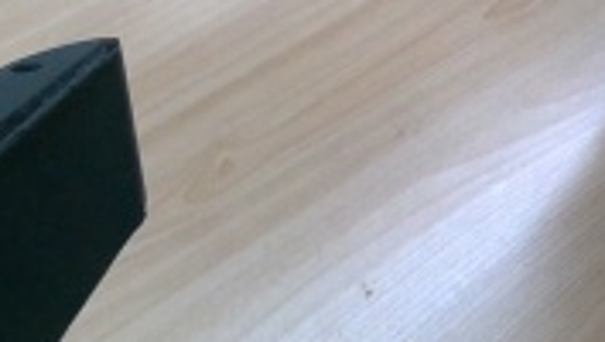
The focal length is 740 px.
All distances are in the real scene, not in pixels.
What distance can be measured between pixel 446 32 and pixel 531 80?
53 mm

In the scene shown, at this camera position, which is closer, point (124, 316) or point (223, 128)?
point (124, 316)

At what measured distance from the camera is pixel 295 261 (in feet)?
1.127

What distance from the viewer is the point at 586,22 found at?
0.379 metres

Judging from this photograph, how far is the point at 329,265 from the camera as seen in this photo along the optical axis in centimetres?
34.0

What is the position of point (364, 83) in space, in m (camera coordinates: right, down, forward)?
(0.032, -0.044, 0.379)

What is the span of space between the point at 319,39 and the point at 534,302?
17.4cm

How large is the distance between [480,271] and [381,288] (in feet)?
0.146

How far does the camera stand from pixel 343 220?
1.145 ft

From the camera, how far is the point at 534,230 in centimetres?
33.3

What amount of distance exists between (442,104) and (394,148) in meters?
0.035

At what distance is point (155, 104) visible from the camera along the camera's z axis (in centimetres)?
38.9

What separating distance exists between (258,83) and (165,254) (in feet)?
0.310

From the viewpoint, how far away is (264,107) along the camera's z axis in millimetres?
381

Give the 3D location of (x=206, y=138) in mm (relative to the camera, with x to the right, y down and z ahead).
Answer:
(-44, -17, 377)

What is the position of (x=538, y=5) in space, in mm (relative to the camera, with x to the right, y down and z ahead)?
(129, -91, 387)

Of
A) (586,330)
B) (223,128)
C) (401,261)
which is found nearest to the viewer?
(586,330)

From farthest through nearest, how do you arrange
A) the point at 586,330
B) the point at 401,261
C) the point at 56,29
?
the point at 56,29, the point at 401,261, the point at 586,330

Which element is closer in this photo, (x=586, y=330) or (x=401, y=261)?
(x=586, y=330)

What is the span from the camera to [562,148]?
13.73 inches

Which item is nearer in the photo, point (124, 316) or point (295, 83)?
point (124, 316)

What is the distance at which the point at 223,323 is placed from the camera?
33.6cm

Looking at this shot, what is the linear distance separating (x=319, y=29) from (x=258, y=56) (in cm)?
3.5
